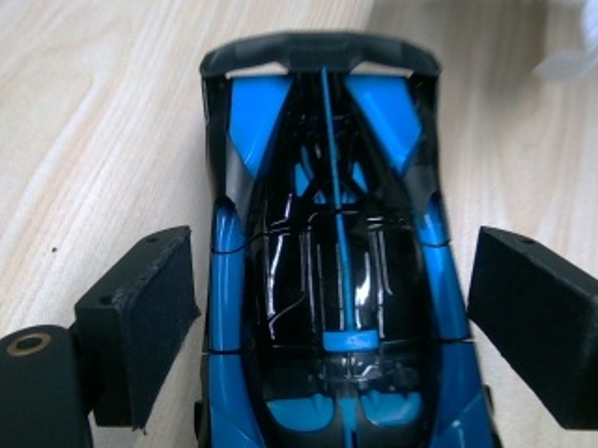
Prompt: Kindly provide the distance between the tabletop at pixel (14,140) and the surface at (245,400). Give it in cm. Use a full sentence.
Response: The Euclidean distance from the tabletop at pixel (14,140) to the surface at (245,400) measures 12 centimeters.

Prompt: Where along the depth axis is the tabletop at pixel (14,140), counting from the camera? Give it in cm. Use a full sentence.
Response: The tabletop at pixel (14,140) has a depth from the camera of 14 centimeters.

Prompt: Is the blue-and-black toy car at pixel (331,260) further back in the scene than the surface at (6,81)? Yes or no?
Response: No.

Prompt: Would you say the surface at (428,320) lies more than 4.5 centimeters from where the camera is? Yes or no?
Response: Yes.

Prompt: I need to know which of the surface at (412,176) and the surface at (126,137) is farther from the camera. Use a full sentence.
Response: Seen from the camera, of the surface at (412,176) and the surface at (126,137) the further one is the surface at (126,137).

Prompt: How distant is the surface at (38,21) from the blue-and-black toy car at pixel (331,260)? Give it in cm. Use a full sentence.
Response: The surface at (38,21) lies at a distance from the blue-and-black toy car at pixel (331,260) of about 16 centimeters.

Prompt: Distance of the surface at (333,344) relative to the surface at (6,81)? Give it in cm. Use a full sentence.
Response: The distance of the surface at (6,81) from the surface at (333,344) is about 15 centimeters.

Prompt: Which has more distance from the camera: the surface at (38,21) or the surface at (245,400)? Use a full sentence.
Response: Seen from the camera, of the surface at (245,400) and the surface at (38,21) the further one is the surface at (38,21).

